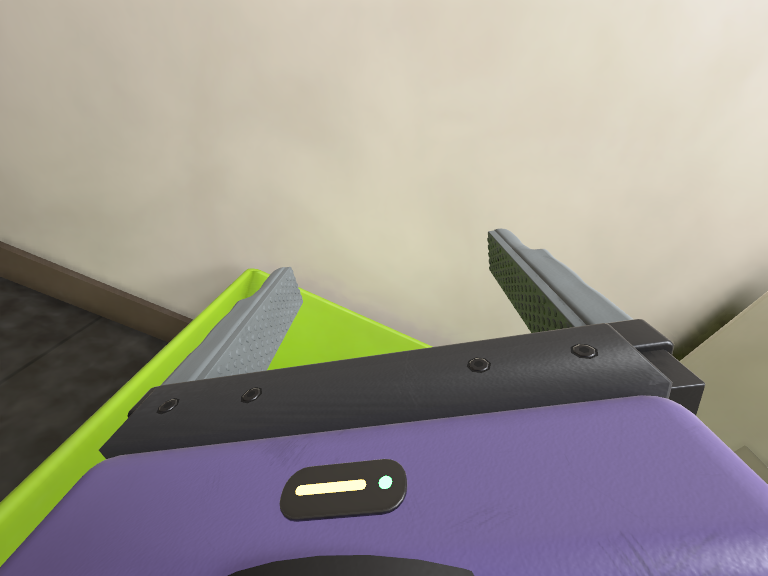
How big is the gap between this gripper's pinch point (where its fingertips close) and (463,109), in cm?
50.9

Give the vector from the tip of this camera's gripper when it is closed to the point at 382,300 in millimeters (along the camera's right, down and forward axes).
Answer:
(-7, 41, 581)

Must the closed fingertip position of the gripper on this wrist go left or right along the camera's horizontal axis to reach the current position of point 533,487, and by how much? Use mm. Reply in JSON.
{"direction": "right", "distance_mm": 17}

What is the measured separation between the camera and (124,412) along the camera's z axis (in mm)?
383

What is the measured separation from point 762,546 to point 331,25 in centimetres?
68.3

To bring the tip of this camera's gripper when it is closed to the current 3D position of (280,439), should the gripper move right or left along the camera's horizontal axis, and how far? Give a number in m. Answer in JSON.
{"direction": "left", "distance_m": 0.022}

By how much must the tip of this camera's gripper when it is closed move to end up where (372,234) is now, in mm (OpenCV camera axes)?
(-28, -103, 506)

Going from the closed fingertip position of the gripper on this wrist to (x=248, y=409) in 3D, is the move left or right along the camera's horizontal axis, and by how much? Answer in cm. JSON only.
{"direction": "left", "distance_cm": 3.2}

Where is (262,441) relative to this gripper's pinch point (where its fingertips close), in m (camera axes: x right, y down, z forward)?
(-0.026, 0.040, -0.125)

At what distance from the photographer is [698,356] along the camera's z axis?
2.249 ft

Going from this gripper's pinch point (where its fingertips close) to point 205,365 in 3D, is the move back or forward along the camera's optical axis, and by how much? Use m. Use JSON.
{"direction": "back", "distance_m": 0.077}

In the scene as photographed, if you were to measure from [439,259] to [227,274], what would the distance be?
493 mm

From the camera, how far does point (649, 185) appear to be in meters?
0.607

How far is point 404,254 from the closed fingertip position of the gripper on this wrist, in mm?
527

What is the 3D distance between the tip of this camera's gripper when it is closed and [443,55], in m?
0.521

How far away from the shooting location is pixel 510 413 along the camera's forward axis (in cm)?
5.5

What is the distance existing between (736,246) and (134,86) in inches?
47.05

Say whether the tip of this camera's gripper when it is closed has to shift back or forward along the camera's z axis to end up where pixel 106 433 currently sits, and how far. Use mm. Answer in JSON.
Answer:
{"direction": "forward", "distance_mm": 178}

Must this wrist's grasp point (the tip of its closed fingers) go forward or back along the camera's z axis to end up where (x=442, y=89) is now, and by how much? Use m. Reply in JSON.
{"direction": "forward", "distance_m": 0.373}

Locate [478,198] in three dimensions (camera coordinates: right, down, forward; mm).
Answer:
(187, -177, 640)
